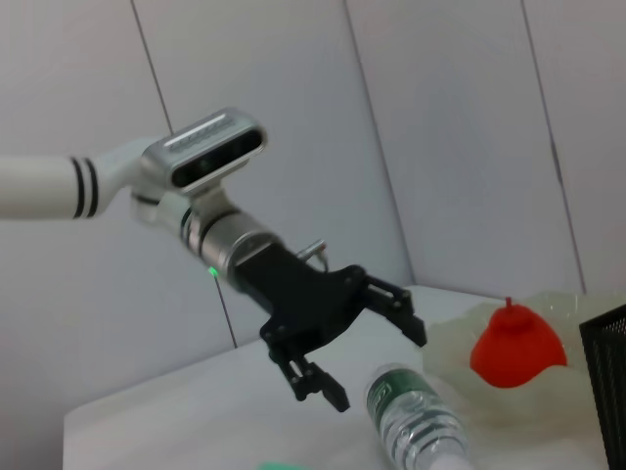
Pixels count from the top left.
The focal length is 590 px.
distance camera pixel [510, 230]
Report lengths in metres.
~0.788 metres
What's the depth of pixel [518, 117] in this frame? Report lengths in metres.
~0.714 metres
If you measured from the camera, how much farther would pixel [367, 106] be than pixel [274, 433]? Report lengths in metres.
~0.438 metres
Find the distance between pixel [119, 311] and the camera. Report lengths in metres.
~0.888 metres
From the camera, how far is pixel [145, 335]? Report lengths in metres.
~0.903 metres
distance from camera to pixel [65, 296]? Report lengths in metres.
~0.858 metres
